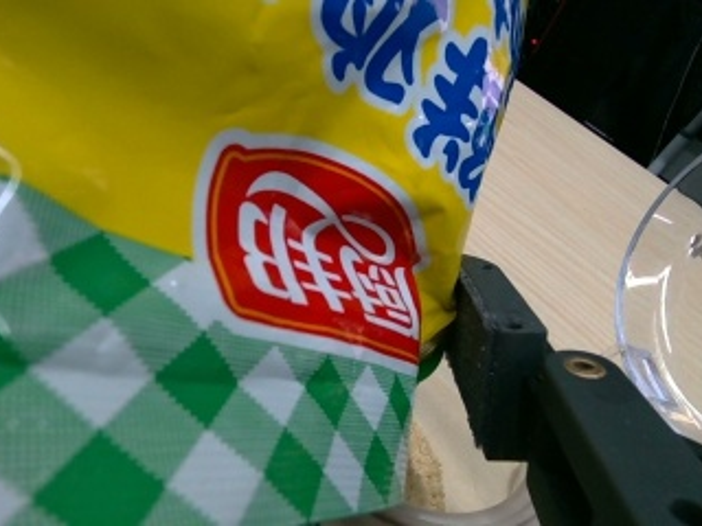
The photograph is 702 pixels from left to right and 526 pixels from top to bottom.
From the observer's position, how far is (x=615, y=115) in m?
1.756

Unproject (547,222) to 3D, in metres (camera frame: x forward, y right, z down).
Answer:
(0.358, 0.149, -0.031)

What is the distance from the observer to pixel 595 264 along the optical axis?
1.113 feet

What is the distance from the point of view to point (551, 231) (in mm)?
351

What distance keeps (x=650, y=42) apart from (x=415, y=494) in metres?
1.869

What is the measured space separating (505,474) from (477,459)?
1.4 cm

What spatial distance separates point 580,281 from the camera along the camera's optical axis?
318mm

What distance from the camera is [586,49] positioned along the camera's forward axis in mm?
1725

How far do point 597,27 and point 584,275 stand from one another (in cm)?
176.3

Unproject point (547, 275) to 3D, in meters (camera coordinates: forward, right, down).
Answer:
(0.311, 0.130, 0.008)

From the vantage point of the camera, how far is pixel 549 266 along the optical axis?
1.045 feet

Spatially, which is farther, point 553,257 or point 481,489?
point 553,257

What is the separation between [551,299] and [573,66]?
1803 millimetres

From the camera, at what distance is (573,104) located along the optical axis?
1.768 meters

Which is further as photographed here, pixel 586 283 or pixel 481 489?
pixel 586 283

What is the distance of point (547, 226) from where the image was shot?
0.353 meters

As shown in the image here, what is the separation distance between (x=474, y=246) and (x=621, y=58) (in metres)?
1.743

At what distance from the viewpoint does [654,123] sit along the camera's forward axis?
1.659 m

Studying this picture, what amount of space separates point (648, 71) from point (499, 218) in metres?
1.696

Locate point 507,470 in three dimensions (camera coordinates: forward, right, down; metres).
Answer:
(0.205, 0.068, 0.090)
